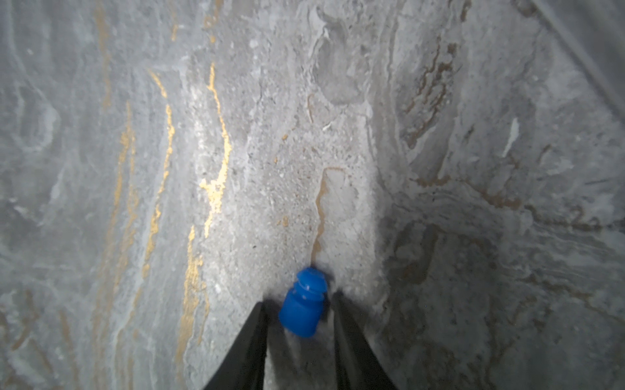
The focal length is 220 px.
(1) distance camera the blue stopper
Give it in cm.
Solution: 8.5 centimetres.
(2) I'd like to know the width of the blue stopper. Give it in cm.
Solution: 1.5 centimetres.
